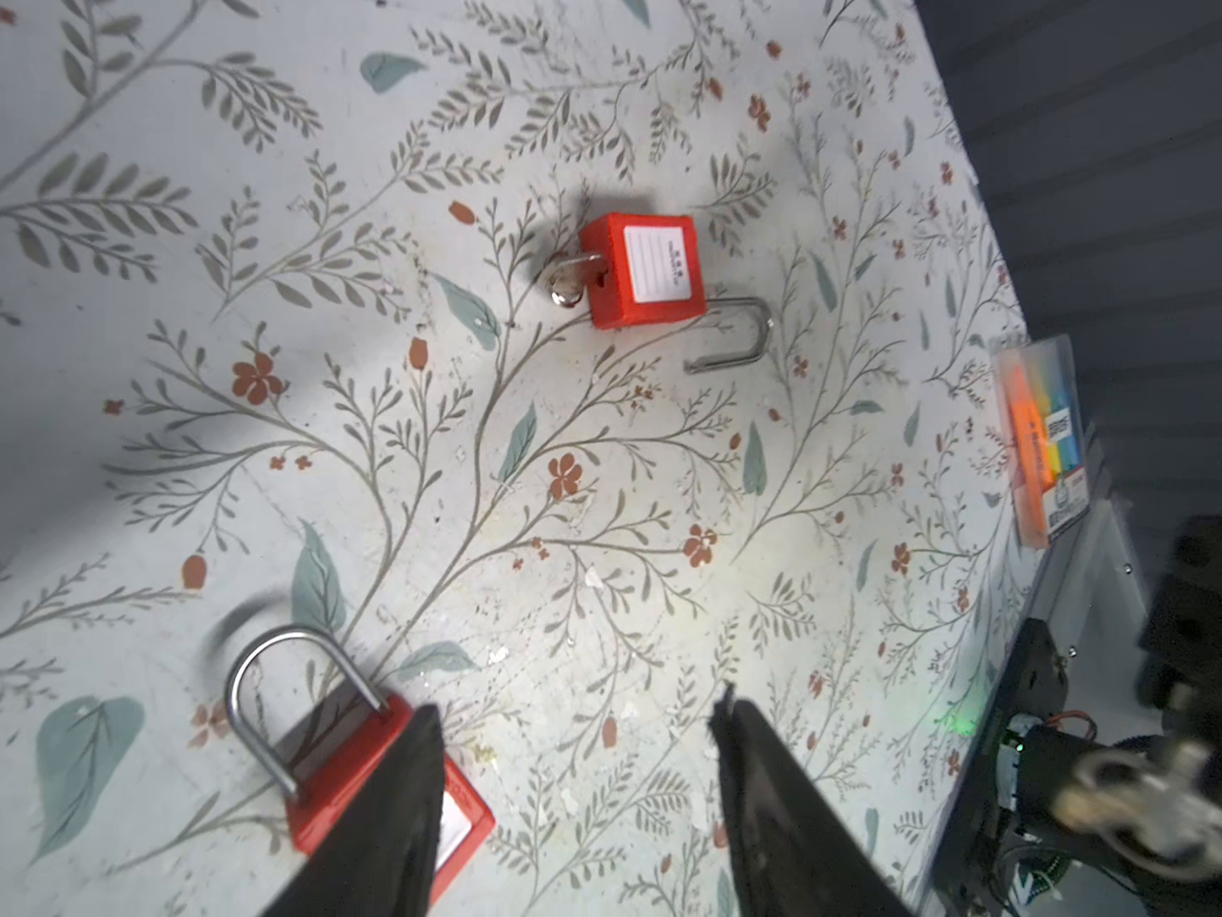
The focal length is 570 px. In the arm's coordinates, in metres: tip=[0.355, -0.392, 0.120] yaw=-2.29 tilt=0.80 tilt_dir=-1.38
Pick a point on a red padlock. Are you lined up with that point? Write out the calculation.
Red padlock: at (319, 798)
Spot straight below the gripper: (401, 623)
Gap right in the image ~ -0.024 m
Gap up in the image ~ -0.037 m
Image right, in the arm's axes = (cos(yaw), sin(yaw)) = (cos(-2.29), sin(-2.29)) = (-0.659, -0.752)
Image up, in the arm's axes = (-sin(yaw), cos(yaw)) = (0.752, -0.659)
Move = gap right * image right + gap up * image up = -0.024 * (-0.659, -0.752) + (-0.037) * (0.752, -0.659) = (-0.012, 0.042) m
New position = tip + move = (0.355, -0.392) + (-0.012, 0.042) = (0.343, -0.350) m
Length of the move = sqrt((-0.012)**2 + 0.042**2) = 0.044 m
Lined up (within 0.02 m)? 0.044 >= 0.02, so no
